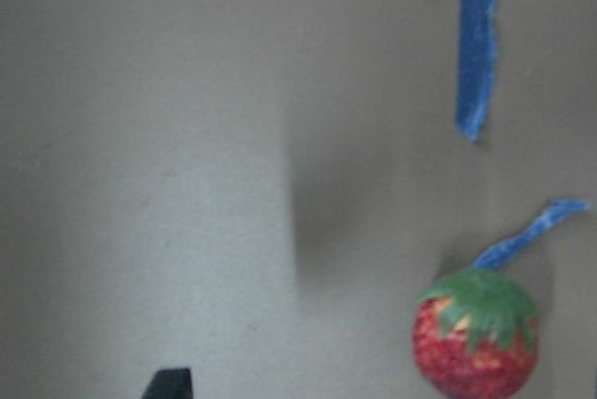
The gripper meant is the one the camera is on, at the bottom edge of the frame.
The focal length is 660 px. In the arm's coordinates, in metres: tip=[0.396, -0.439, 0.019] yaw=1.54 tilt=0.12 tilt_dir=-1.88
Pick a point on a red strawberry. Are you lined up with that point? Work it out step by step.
Red strawberry: at (476, 323)
Where the gripper would land: (394, 346)
Gap right in the image: about 0.021 m
Gap up in the image: about 0.016 m
Image right, in the arm's axes = (cos(yaw), sin(yaw)) = (cos(1.54), sin(1.54)) = (0.031, 1.000)
Image up, in the arm's axes = (-sin(yaw), cos(yaw)) = (-1.000, 0.031)
Move = gap right * image right + gap up * image up = 0.021 * (0.031, 1.000) + 0.016 * (-1.000, 0.031) = (-0.015, 0.021) m
Target = tip + move = (0.396, -0.439) + (-0.015, 0.021) = (0.381, -0.418) m
Length of the move = sqrt((-0.015)^2 + 0.021^2) = 0.026 m
Lined up (within 0.02 m)? 0.026 >= 0.02, so no
